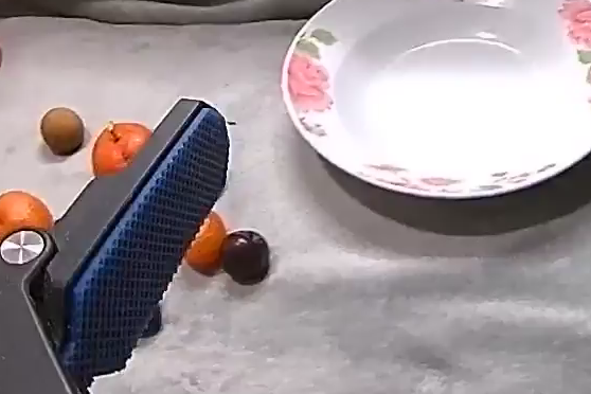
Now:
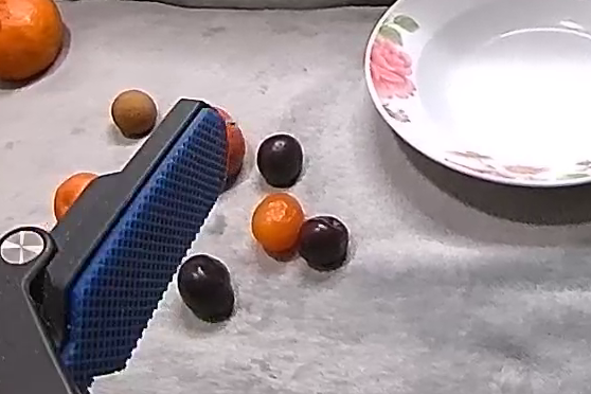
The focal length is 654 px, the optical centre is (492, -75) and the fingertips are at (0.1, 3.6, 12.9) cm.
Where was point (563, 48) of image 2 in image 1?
[480, 59]
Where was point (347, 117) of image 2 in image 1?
[269, 131]
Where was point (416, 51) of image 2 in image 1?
[334, 64]
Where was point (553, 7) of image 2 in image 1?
[470, 18]
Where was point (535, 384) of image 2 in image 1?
out of view
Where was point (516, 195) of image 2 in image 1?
[432, 207]
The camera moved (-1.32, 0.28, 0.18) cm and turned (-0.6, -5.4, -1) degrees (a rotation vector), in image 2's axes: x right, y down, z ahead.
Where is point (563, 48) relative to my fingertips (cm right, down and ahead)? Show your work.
In image 1: (480, 59)
Lens distortion: too large to triangulate
Estimated depth ≈ 36.4 cm
Right of the camera ≈ 4.1 cm
Down from the camera ≈ 6.9 cm
From the fingertips = (right, down, depth) − fingertips = (4.1, 6.9, 36.4) − (0.1, 3.6, 12.9) = (4.0, 3.3, 23.5) cm
Would closing now pinch that exact spot? no
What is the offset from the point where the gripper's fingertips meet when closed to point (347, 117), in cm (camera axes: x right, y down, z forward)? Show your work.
In image 1: (269, 131)
Lens distortion: too large to triangulate
Estimated depth ≈ 32.8 cm
Right of the camera ≈ -7.6 cm
Down from the camera ≈ 10.1 cm
From the fingertips = (right, down, depth) − fingertips = (-7.6, 10.1, 32.8) − (0.1, 3.6, 12.9) = (-7.7, 6.5, 19.9) cm
Would closing now pinch that exact spot? no
